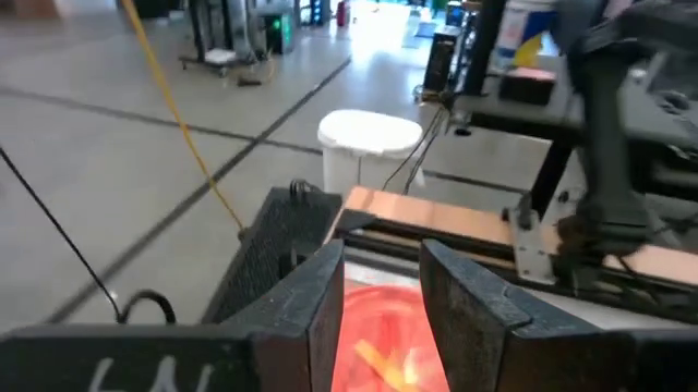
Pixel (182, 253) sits 1.69 m from the camera.
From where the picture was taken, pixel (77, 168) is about 2.20 m away.
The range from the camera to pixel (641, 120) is 0.68 m.
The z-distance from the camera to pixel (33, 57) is 3.57 m.
